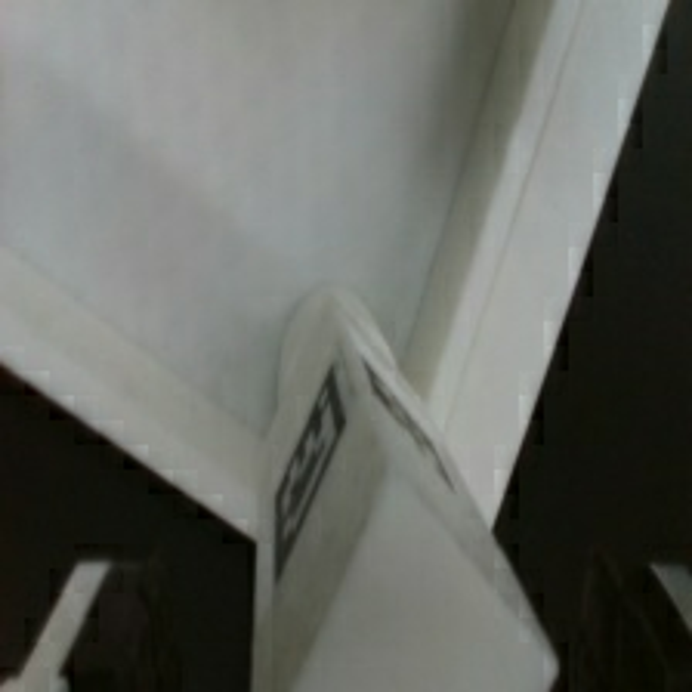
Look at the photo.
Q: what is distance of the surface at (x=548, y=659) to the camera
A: 6.7 cm.
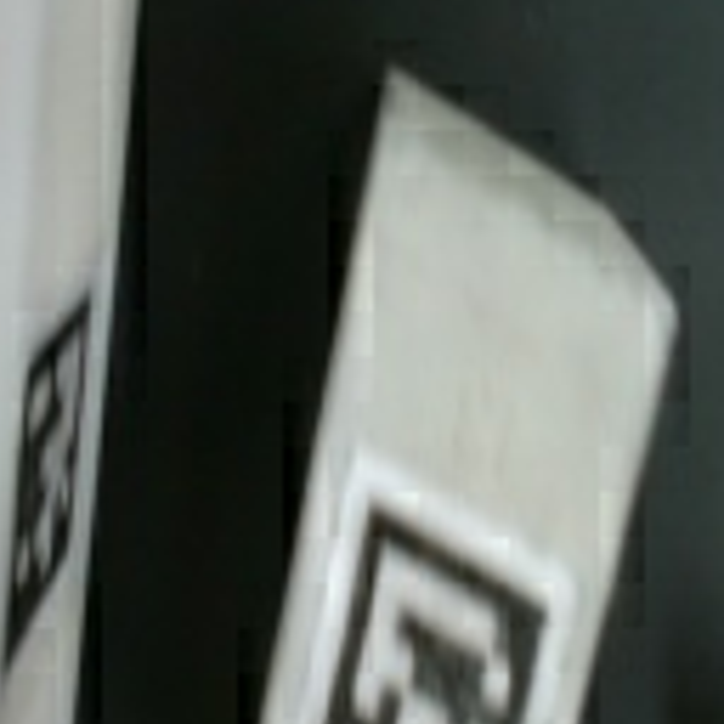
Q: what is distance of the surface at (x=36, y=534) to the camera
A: 10.0 cm.
